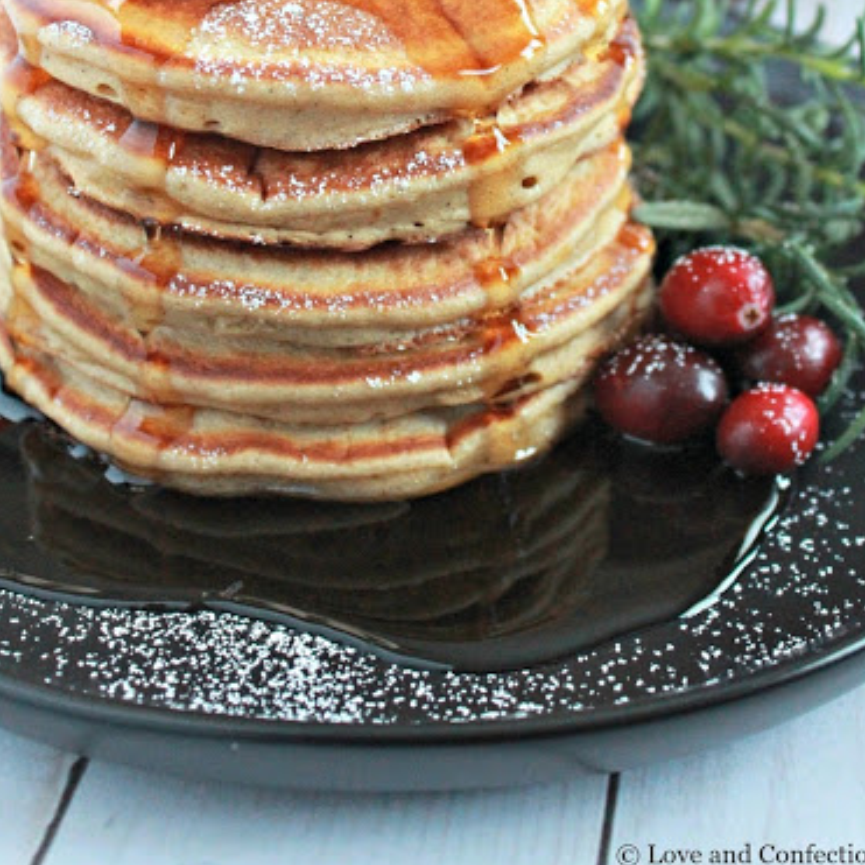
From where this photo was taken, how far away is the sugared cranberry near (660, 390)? 417 mm
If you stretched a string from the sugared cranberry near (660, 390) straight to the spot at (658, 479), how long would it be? 13 mm
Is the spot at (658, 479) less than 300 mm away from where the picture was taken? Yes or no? no
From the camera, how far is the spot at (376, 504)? 409 mm
